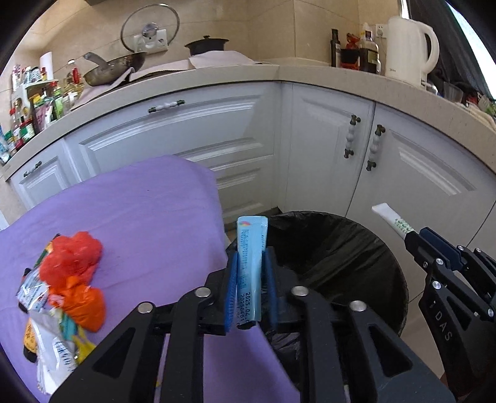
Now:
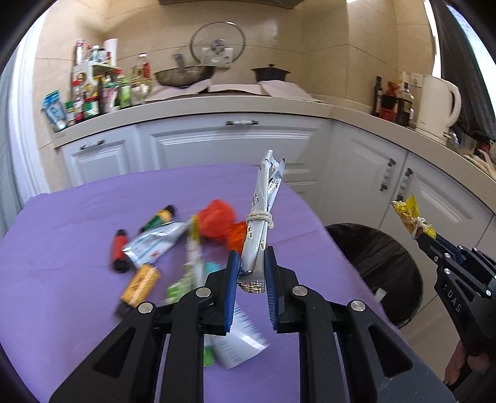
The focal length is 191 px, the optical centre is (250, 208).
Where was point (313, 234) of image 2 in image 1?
[195, 257]
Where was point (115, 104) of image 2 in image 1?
[52, 119]
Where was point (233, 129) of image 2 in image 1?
[160, 115]
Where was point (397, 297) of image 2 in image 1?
[373, 308]
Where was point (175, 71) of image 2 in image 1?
[99, 69]
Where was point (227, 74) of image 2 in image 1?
[164, 58]
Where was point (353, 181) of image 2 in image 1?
[312, 149]
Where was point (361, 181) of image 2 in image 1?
[322, 148]
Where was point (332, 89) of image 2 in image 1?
[281, 50]
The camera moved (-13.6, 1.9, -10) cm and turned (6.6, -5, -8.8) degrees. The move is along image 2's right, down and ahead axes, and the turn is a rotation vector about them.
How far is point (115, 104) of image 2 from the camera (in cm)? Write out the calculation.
In image 1: (52, 119)
Lens distortion: too large to triangulate
Estimated depth ≈ 63.3 cm
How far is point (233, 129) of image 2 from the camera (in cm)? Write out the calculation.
In image 1: (160, 115)
Lens distortion: too large to triangulate
Estimated depth ≈ 65.8 cm
